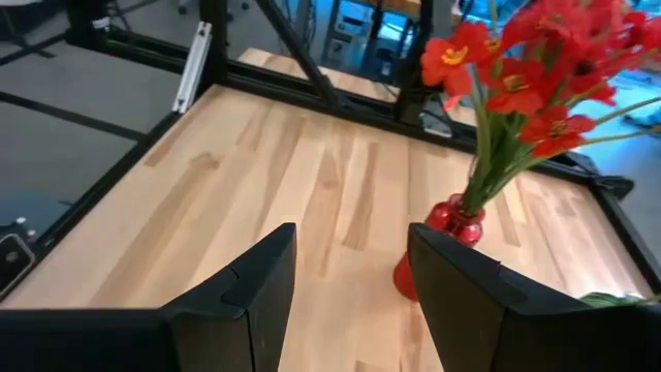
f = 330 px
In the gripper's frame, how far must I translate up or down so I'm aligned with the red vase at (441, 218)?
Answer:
Down by 87 millimetres.
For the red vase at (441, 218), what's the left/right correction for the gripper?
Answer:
Right by 96 millimetres.
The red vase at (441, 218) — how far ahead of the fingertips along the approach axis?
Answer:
About 186 millimetres.
